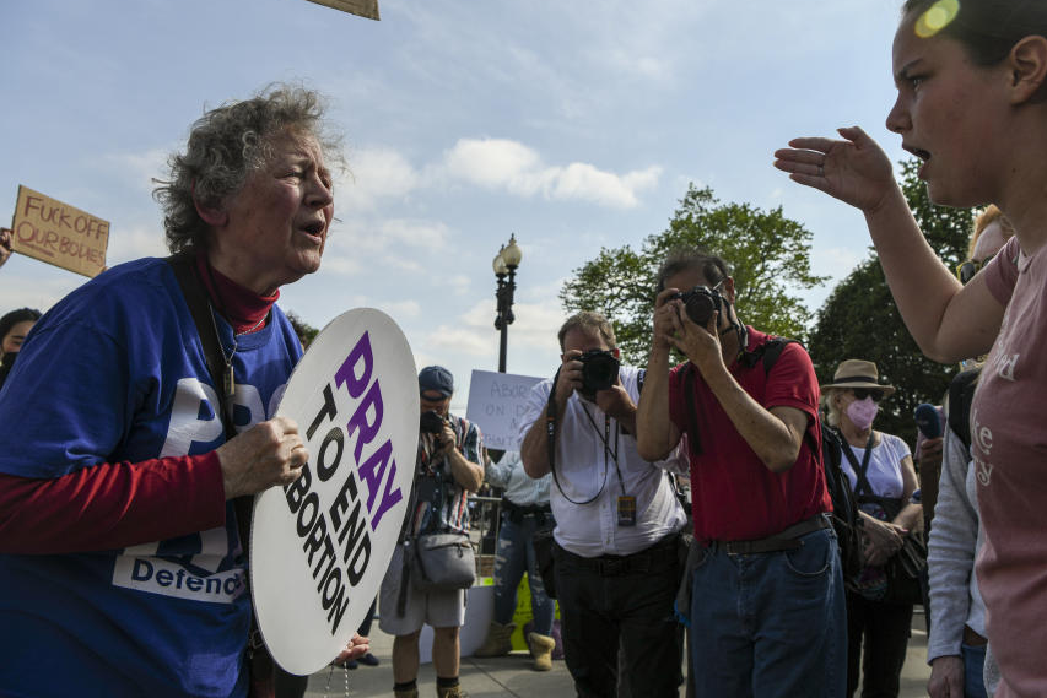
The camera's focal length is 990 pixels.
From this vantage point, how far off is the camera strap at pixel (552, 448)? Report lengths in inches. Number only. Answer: 99.2
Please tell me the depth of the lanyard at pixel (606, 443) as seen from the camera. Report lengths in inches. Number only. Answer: 97.7
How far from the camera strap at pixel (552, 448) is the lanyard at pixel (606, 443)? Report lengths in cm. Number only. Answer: 14.4
